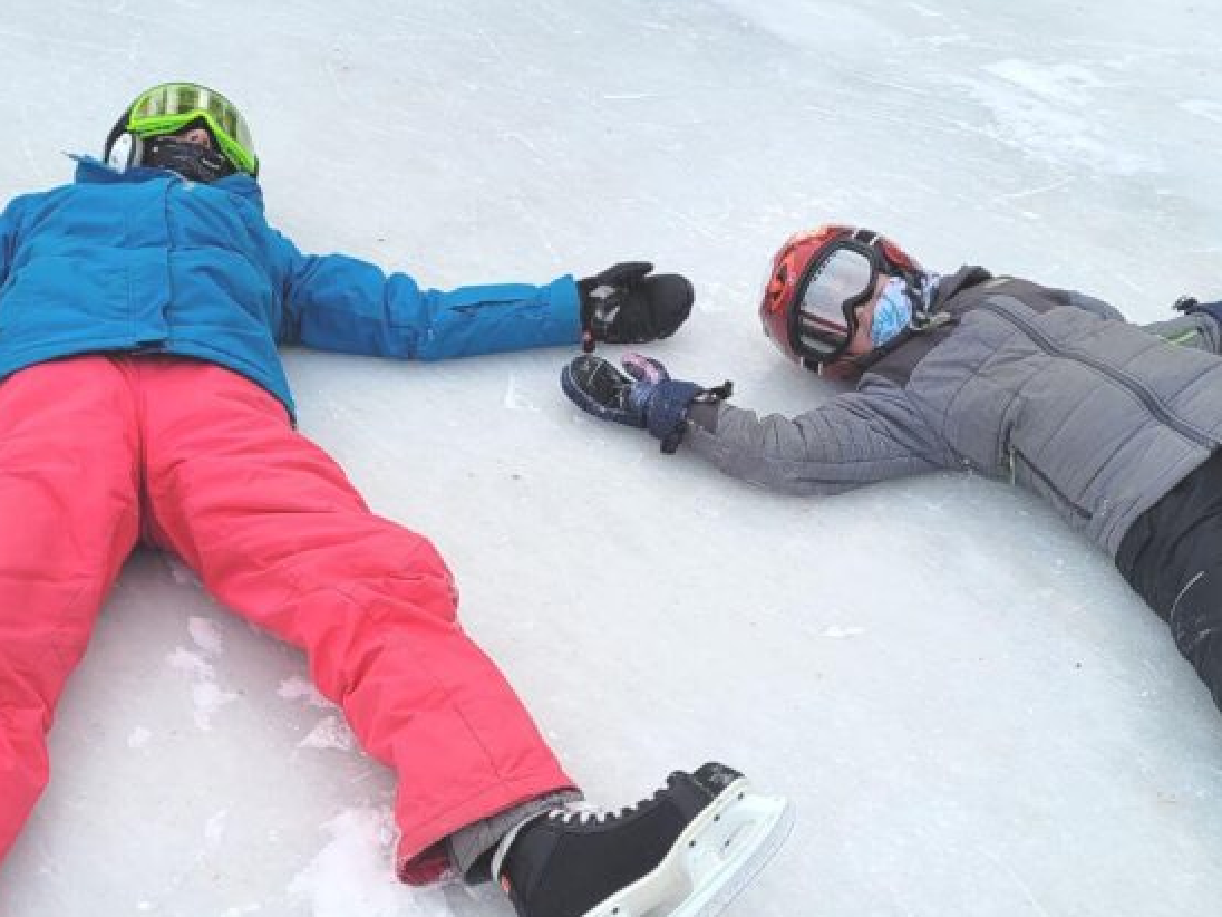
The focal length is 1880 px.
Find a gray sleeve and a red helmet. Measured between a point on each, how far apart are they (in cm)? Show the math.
Gray sleeve: pixel (812, 442), depth ≈ 197.2 cm
Red helmet: pixel (830, 295), depth ≈ 208.2 cm
Gap in the image plane ≈ 18.2 cm
Depth gap = 208.2 - 197.2 = 11.0 cm
Straight-line distance = sqrt(gap in the image plane^2 + depth gap^2) = sqrt(18.2^2 + 11.0^2) = 21.3 cm
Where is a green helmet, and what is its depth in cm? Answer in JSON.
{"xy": [177, 119], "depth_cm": 214.6}
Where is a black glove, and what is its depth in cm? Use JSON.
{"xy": [638, 396], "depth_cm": 201.3}
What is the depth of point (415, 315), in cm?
210.3
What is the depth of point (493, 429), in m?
2.048
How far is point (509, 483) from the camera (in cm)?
197.2
